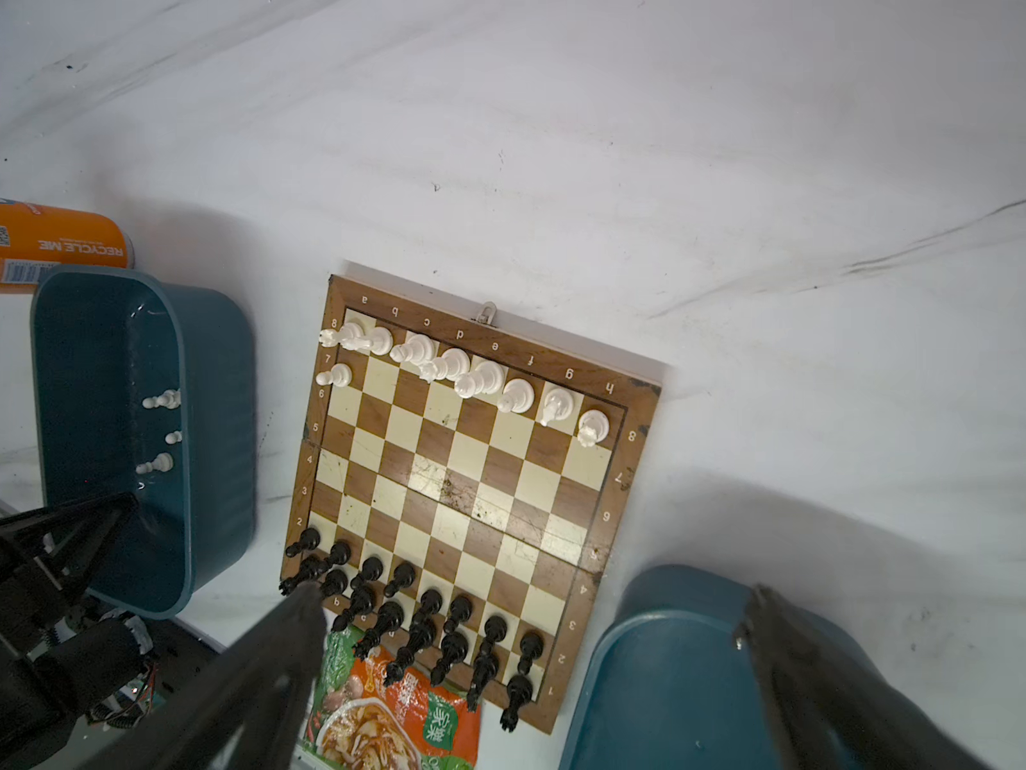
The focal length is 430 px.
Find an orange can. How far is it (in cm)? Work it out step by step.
Pixel: (24, 251)
Endpoints: (23, 293), (34, 204)
Size in pixels = √((34 - 23)² + (293 - 204)²) = 90 px
Physical size ≈ 6.3 cm
Distance = focal length · physical size / size in pixels = 430 · 6.3 / 90 = 30.1 cm
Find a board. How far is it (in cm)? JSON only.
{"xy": [463, 467], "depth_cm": 29.2}
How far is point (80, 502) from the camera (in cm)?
32.5
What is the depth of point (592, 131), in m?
0.26
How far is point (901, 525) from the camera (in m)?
0.23
